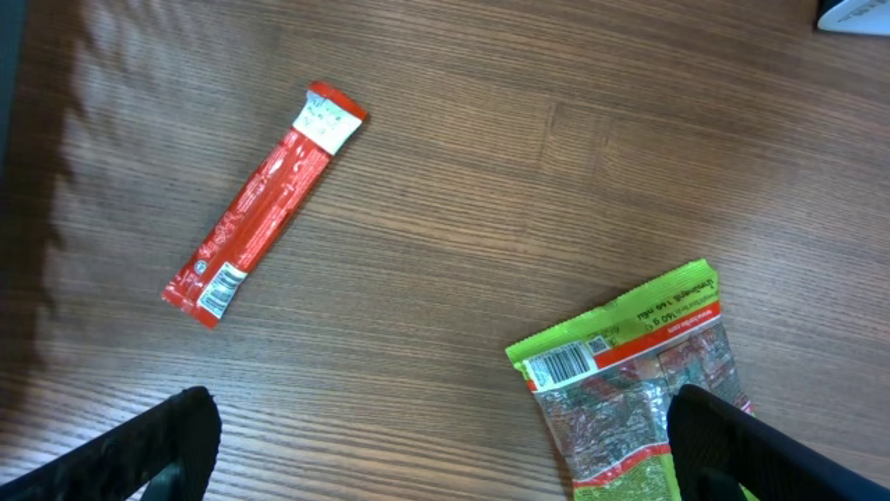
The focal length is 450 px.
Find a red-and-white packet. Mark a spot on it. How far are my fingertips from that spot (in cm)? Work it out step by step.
Where the fingertips would meet: pixel (441, 411), depth ≈ 9.5 cm
Red-and-white packet: pixel (199, 291), depth ≈ 25.3 cm
Ahead = object depth − fingertip depth = 25.3 − 9.5 = 15.8 cm
Right of the fingertips ≈ -13.8 cm
Down from the fingertips ≈ -1.1 cm
Distance = √(ahead² + right² + down²) = √(15.8² + (-13.8)² + (-1.1)²) = 21.0 cm
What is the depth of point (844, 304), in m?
0.308
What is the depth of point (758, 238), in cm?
29.6
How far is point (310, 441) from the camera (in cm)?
27.7
